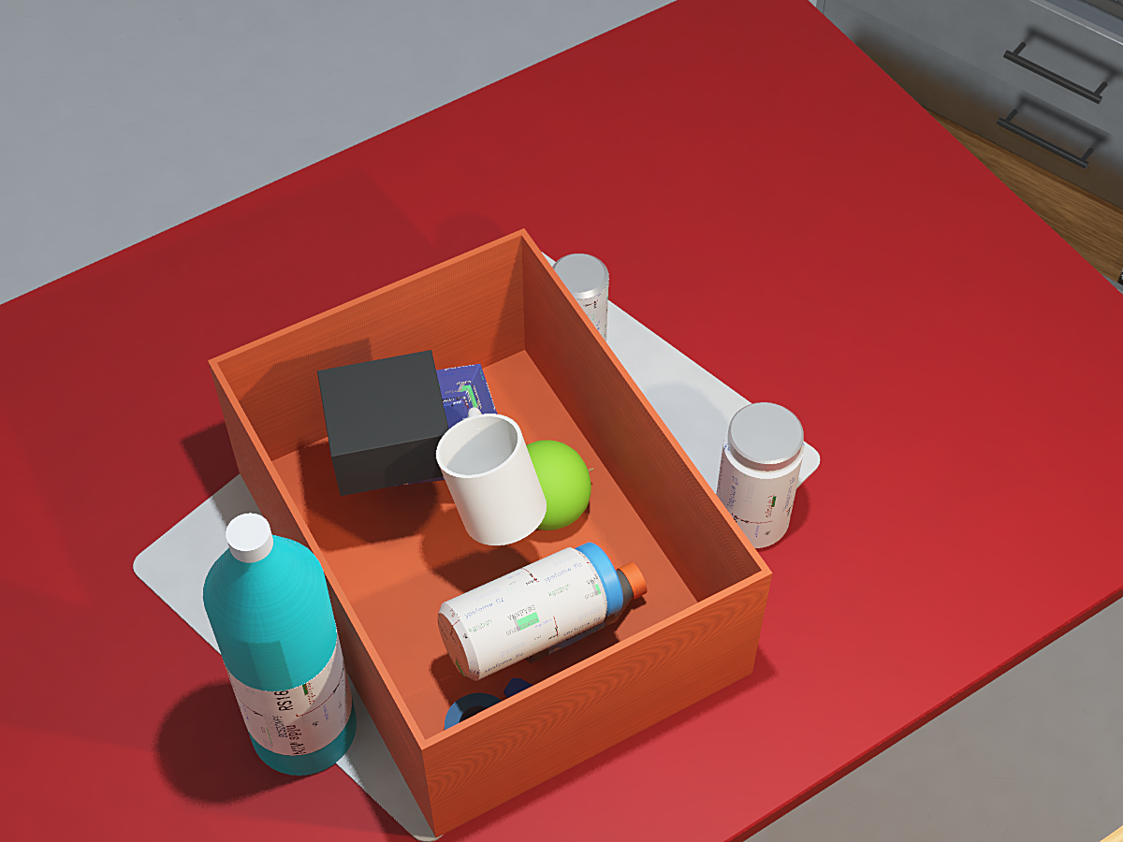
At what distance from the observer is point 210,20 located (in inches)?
124.37

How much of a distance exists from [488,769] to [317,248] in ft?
2.068

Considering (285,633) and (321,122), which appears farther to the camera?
(321,122)

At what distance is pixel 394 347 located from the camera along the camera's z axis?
154.2 cm

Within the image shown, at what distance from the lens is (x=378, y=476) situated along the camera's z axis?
141.3 cm

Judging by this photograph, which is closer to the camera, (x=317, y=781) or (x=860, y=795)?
(x=317, y=781)

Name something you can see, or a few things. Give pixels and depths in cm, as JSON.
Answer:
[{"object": "jar", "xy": [529, 610], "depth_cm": 135.7}]

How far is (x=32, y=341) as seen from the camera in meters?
1.664

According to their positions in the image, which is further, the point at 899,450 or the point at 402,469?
the point at 899,450

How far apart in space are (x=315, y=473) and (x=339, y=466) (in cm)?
18.4

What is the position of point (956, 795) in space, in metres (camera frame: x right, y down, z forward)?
(0.528, 0.501, 2.297)

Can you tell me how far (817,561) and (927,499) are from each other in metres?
0.124

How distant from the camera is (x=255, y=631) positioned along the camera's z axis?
1.210m

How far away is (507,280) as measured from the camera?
1.553m

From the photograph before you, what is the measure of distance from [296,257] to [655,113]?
1.372 feet

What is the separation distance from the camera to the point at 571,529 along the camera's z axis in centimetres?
153.6

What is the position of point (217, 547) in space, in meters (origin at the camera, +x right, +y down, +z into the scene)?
(-0.306, 0.113, 1.528)

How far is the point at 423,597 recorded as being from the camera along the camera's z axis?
1496mm
